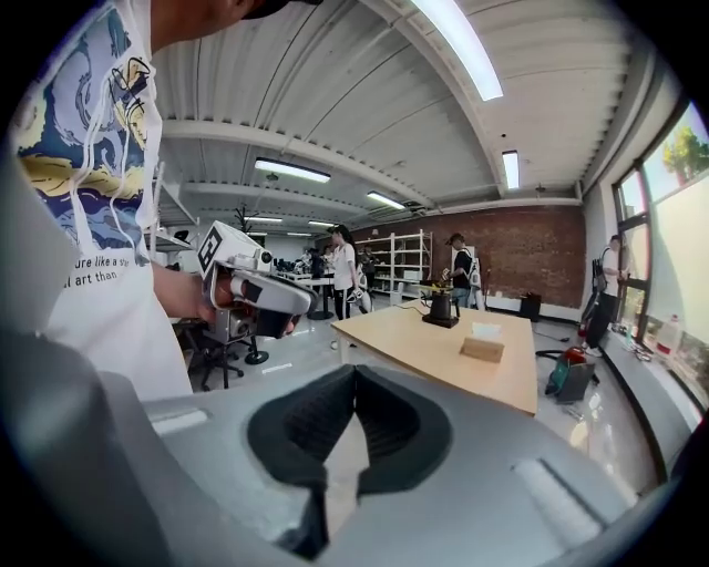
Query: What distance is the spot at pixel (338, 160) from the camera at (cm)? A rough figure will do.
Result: 230
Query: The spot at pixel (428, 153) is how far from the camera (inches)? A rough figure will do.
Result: 84
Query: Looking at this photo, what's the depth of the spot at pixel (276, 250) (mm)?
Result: 5440
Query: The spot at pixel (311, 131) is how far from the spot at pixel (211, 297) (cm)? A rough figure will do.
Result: 259
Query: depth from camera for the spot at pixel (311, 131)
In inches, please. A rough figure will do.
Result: 67
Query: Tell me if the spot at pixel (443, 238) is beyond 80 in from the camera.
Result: Yep
